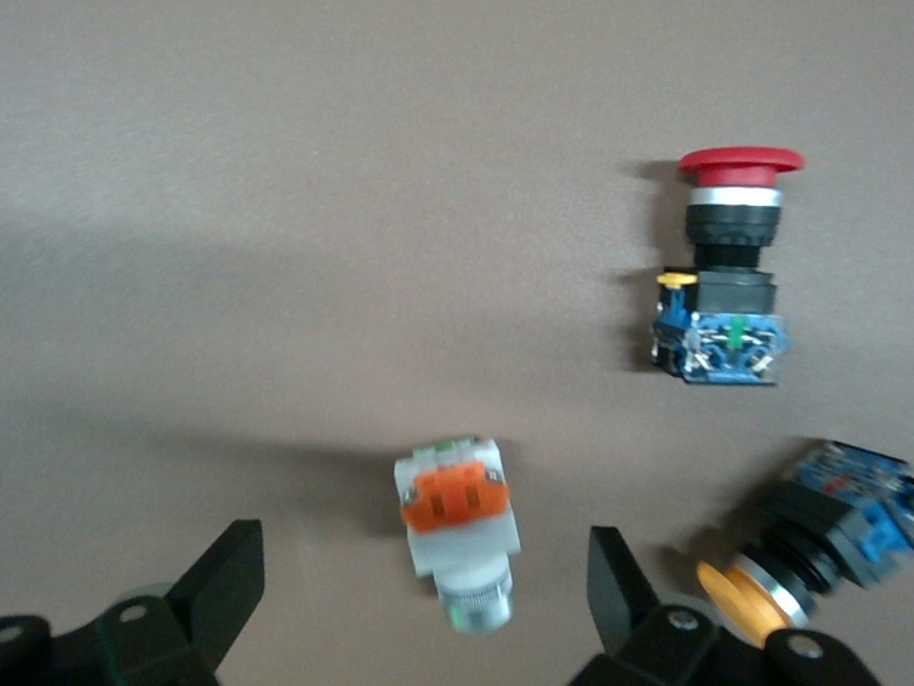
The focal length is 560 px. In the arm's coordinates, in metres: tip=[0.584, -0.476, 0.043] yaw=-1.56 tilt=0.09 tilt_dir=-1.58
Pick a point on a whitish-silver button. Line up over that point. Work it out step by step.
Whitish-silver button: at (459, 528)
Going straight down, the gripper lands at: (425, 531)
Error right in the picture ≈ 0.011 m
Error up in the picture ≈ 0.001 m
Picture right, in the arm's axes = (cos(yaw), sin(yaw)) = (cos(-1.56), sin(-1.56)) = (0.011, -1.000)
Picture up, in the arm's axes = (-sin(yaw), cos(yaw)) = (1.000, 0.011)
Move = error right · picture right + error up · picture up = 0.011 · (0.011, -1.000) + 0.001 · (1.000, 0.011) = (0.001, -0.011) m
New position = tip + move = (0.584, -0.476) + (0.001, -0.011) = (0.585, -0.487) m
Distance to move = √(0.001² + (-0.011)²) = 0.011 m
Lined up already (within 0.02 m)? 0.011 < 0.02, so yes
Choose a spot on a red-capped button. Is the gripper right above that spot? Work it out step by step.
Red-capped button: at (724, 270)
Going straight down, the gripper lands at: (425, 531)
Error right in the picture ≈ 0.100 m
Error up in the picture ≈ 0.085 m
Picture right, in the arm's axes = (cos(yaw), sin(yaw)) = (cos(-1.56), sin(-1.56)) = (0.011, -1.000)
Picture up, in the arm's axes = (-sin(yaw), cos(yaw)) = (1.000, 0.011)
Move = error right · picture right + error up · picture up = 0.100 · (0.011, -1.000) + 0.085 · (1.000, 0.011) = (0.086, -0.099) m
New position = tip + move = (0.584, -0.476) + (0.086, -0.099) = (0.670, -0.575) m
Distance to move = √(0.086² + (-0.099)²) = 0.131 m
Lined up (within 0.02 m)? 0.131 ≥ 0.02, so no
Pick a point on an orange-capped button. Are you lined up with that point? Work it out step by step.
Orange-capped button: at (801, 565)
Going straight down, the gripper lands at: (425, 531)
Error right in the picture ≈ 0.133 m
Error up in the picture ≈ -0.019 m
Picture right, in the arm's axes = (cos(yaw), sin(yaw)) = (cos(-1.56), sin(-1.56)) = (0.011, -1.000)
Picture up, in the arm's axes = (-sin(yaw), cos(yaw)) = (1.000, 0.011)
Move = error right · picture right + error up · picture up = 0.133 · (0.011, -1.000) + (-0.019) · (1.000, 0.011) = (-0.018, -0.133) m
New position = tip + move = (0.584, -0.476) + (-0.018, -0.133) = (0.566, -0.609) m
Distance to move = √((-0.018)² + (-0.133)²) = 0.134 m
Lined up (within 0.02 m)? 0.134 ≥ 0.02, so no
